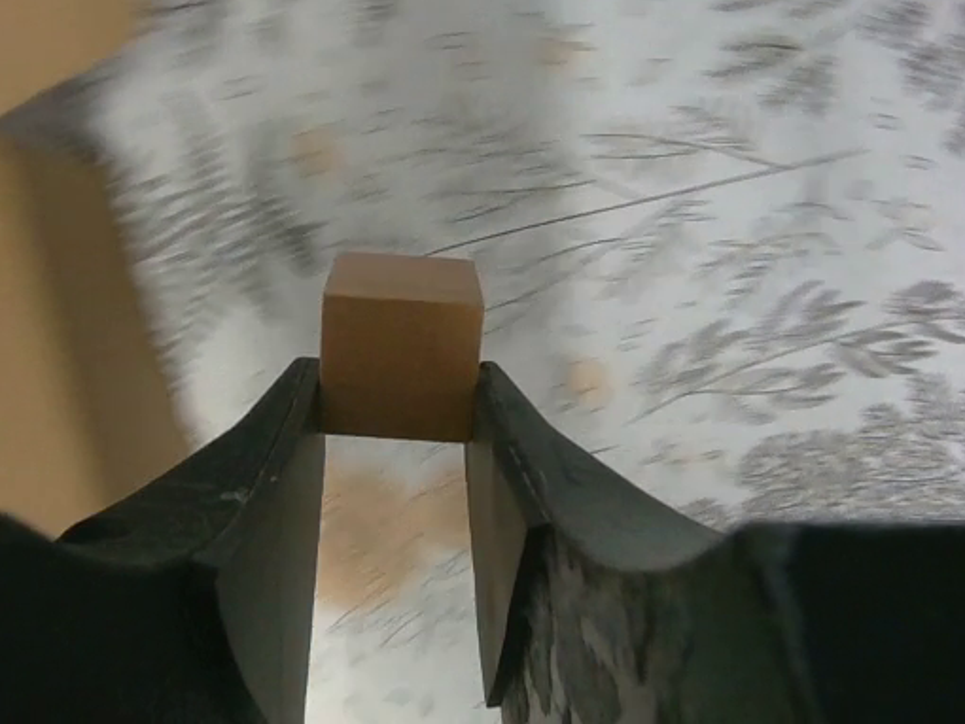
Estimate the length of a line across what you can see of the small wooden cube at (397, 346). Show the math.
Real span ~ 2.5 cm
Edges: (322, 341), (478, 352)
Apparent span = sqrt((478 - 322)**2 + (352 - 341)**2) = 156 px
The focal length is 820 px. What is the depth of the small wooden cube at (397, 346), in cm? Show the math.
Distance from the camera = focal length * real span / apparent span = 820 * 2.5 / 156 = 13.1 cm
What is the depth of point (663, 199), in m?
0.242
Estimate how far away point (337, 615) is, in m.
0.261
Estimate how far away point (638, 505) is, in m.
0.083
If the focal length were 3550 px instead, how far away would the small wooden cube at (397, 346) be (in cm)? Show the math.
Distance from the camera = focal length * real span / apparent span = 3550 * 2.5 / 156 = 56.9 cm
